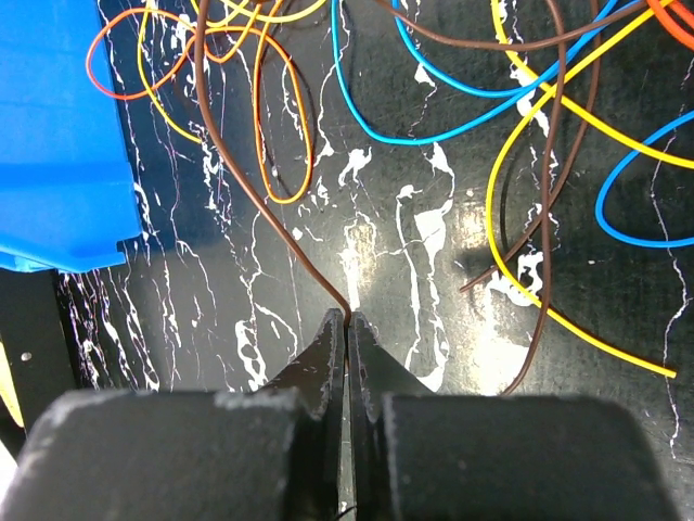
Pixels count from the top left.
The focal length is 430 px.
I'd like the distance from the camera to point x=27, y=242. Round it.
Somewhere near 11 inches.
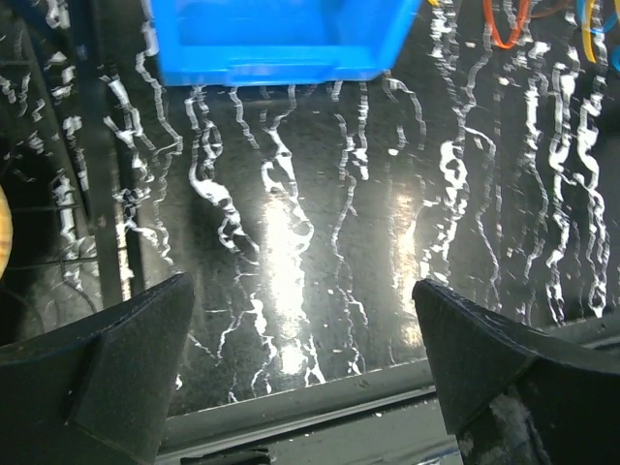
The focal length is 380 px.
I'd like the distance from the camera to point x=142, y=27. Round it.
Somewhere near 10 inches.
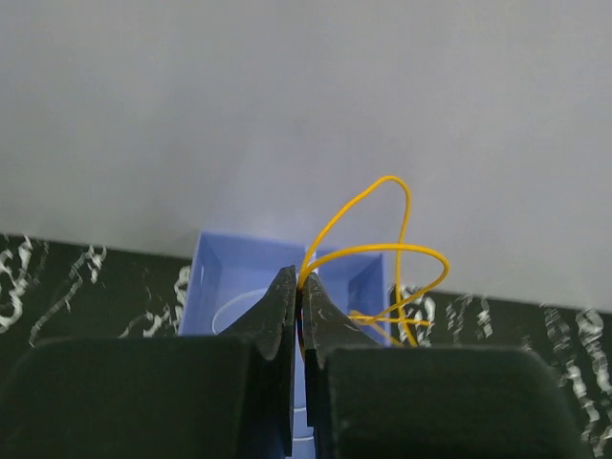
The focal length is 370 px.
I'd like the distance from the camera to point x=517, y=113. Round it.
Somewhere near 7 inches.
